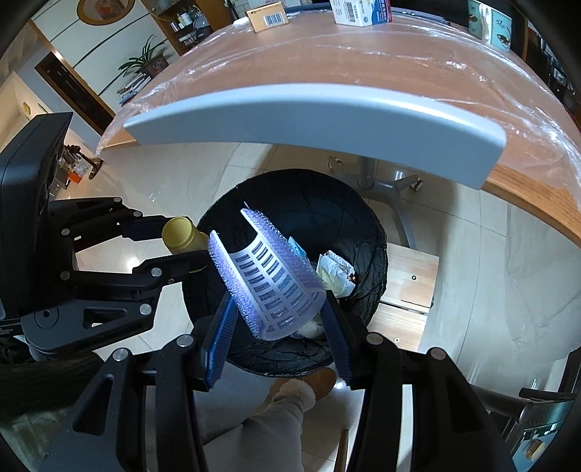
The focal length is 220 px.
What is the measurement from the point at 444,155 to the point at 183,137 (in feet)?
0.589

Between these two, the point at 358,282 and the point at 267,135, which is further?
the point at 358,282

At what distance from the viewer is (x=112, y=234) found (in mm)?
139

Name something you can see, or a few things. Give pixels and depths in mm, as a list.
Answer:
- grey table leg [367,170]: 680 mm
- wooden stool [410,279]: 392 mm

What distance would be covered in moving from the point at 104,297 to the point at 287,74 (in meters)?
0.194

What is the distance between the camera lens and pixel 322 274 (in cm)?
36.3

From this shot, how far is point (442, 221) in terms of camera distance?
0.782 meters

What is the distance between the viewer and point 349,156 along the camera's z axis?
3.350 ft

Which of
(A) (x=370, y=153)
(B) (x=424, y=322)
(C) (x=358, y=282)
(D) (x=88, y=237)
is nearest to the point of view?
(A) (x=370, y=153)

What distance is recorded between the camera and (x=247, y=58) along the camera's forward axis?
17.5 centimetres

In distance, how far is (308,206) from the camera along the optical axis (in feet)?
1.032

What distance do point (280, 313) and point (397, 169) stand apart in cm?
107.9

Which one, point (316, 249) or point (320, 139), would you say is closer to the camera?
point (320, 139)

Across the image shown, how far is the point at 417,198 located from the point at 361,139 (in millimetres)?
966

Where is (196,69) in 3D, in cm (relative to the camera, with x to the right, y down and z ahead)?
(-11.0, -23.1, 21.3)

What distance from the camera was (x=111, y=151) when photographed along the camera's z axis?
25.2 centimetres

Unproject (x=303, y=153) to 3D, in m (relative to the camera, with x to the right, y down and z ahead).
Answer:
(0.129, -0.493, 1.142)

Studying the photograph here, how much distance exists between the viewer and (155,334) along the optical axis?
101.0 centimetres
